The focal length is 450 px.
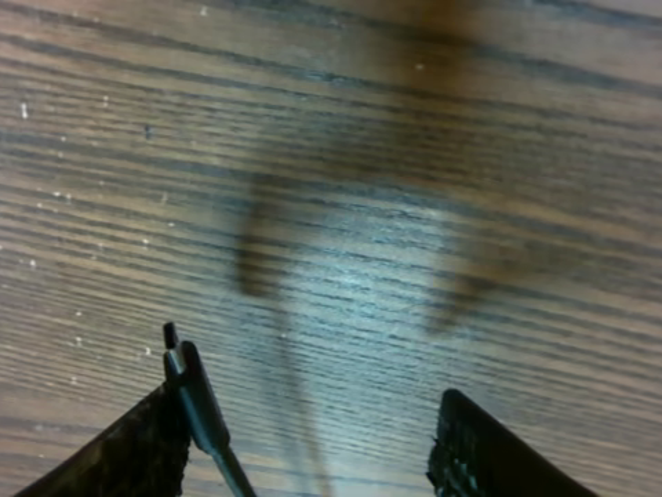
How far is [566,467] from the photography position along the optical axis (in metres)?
0.13

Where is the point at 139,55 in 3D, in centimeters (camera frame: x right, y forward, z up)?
(-3.8, 8.8, 3.9)

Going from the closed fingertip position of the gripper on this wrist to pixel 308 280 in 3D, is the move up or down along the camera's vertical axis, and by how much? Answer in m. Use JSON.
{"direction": "up", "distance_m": 0.027}

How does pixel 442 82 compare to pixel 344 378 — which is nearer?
pixel 442 82

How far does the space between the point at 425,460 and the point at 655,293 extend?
78mm

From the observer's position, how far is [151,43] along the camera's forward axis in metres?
0.09

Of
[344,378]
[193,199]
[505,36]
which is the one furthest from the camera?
[344,378]

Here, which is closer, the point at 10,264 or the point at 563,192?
the point at 563,192

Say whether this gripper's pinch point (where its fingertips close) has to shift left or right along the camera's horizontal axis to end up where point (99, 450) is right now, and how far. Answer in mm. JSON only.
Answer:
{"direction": "left", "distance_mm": 30}

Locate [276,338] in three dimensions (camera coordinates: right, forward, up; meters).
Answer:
(-0.015, 0.120, -0.024)

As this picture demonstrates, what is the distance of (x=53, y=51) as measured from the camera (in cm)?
9.0

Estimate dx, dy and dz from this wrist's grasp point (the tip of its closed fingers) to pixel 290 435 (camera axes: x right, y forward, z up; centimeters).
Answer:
(-1.0, 4.3, -2.4)

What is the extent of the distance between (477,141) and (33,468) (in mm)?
199

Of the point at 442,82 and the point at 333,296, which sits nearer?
the point at 442,82

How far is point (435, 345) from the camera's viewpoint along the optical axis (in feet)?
0.37

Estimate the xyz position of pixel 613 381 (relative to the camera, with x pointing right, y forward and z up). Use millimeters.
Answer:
(69, 111, -33)

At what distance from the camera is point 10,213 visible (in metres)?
0.11

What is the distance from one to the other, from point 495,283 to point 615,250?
2.5 centimetres

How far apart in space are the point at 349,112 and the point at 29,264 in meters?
0.10

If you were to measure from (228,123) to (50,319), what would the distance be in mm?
85

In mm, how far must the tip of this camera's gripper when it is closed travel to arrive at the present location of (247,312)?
34

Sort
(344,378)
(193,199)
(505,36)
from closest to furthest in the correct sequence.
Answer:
(505,36)
(193,199)
(344,378)

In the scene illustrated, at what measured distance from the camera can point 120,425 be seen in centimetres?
7.1

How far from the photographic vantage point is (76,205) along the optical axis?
10.8cm

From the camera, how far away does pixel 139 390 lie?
5.45 inches

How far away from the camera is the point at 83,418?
15.0 cm
